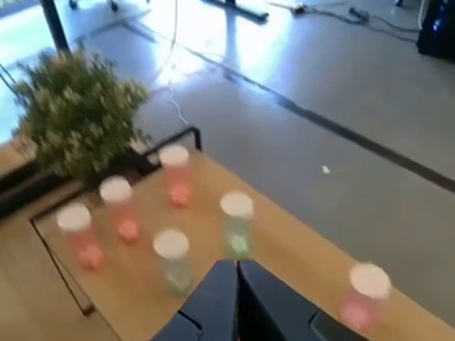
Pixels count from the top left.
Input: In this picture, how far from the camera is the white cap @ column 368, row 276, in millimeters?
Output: 282
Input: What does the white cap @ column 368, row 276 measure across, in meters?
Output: 0.026
